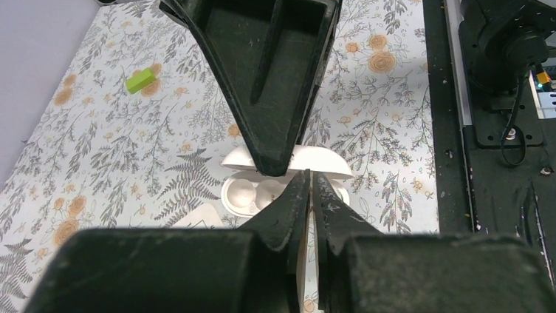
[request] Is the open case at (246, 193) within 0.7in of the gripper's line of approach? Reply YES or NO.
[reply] NO.
